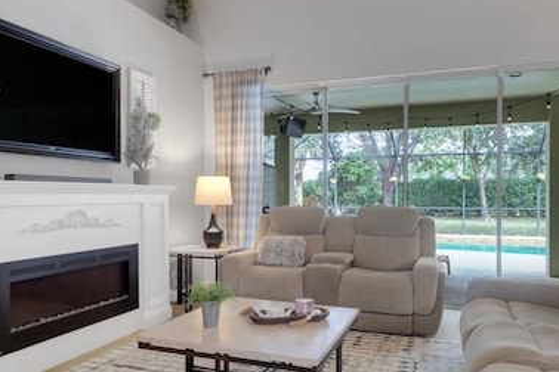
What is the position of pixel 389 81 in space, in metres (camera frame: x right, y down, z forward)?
(1.16, -1.08, 4.99)

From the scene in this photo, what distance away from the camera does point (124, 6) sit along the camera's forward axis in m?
4.36

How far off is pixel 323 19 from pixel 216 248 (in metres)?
2.66

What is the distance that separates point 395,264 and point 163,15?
3.73 meters

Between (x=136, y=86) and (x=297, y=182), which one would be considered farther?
(x=297, y=182)

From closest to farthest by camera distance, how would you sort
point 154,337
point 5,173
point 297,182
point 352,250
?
point 154,337 → point 5,173 → point 352,250 → point 297,182

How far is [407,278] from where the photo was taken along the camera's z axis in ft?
12.1

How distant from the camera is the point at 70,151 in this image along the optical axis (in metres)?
3.59

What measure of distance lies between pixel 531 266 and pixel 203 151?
12.7 ft

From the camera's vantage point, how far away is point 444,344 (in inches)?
135

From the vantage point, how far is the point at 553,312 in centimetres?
259

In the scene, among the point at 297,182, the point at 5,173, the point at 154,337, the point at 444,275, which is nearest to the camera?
the point at 154,337

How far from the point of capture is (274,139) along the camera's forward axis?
18.7 feet

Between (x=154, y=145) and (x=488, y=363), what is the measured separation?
3.58 metres

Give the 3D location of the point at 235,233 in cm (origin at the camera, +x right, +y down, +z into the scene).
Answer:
(-49, 55, 525)

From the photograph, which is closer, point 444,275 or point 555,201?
point 444,275

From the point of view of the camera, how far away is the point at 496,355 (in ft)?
6.13

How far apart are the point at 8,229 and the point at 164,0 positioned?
3.56m

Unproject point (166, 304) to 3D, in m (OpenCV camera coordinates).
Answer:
(-1.02, 1.08, 4.18)

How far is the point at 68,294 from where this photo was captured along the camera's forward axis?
10.7 ft

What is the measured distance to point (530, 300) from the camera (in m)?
2.77

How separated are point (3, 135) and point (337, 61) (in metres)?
3.26

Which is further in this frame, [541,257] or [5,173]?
[541,257]
